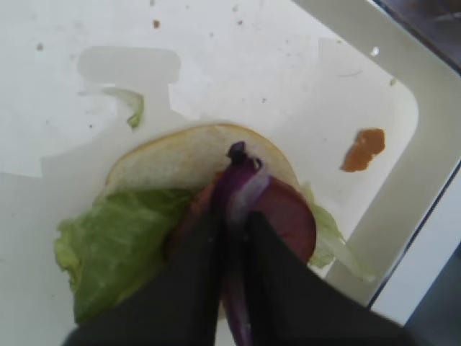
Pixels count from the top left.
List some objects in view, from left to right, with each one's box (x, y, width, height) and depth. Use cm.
- white tray: [0, 0, 461, 345]; 16.9 cm
- green lettuce leaf: [54, 190, 140, 134]; 11.6 cm
- bread bun: [99, 124, 200, 74]; 14.1 cm
- green lettuce scrap: [103, 87, 42, 42]; 14.3 cm
- green lettuce scrap: [302, 185, 73, 98]; 15.9 cm
- brown food crumb: [341, 128, 44, 44]; 17.2 cm

